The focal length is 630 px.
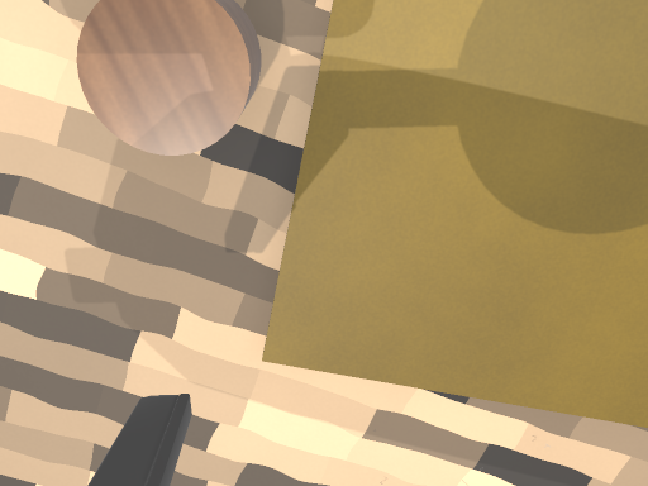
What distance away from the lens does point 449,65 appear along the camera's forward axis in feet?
0.410

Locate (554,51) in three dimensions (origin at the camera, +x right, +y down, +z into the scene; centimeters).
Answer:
(4.5, -3.8, 12.4)

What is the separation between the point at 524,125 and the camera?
5.11 inches

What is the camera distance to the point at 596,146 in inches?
5.17

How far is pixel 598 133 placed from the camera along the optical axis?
0.130 metres

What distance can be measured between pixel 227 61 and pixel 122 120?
0.070ft

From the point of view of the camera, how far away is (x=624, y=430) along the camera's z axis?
16.2 centimetres

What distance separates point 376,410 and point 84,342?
74mm

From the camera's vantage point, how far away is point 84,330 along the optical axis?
0.150 meters

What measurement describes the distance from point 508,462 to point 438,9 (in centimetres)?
11.5

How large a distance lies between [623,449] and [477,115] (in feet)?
0.324

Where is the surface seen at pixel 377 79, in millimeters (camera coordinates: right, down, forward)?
(11, -33, 126)

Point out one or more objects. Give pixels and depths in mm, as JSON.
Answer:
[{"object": "cylinder", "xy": [168, 70], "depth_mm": 107}, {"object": "tile", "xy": [476, 204], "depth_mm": 136}]

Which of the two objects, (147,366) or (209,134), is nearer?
(209,134)

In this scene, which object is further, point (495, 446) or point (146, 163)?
point (495, 446)

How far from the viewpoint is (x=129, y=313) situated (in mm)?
148

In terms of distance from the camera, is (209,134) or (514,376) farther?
(514,376)

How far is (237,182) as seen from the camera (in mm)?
136
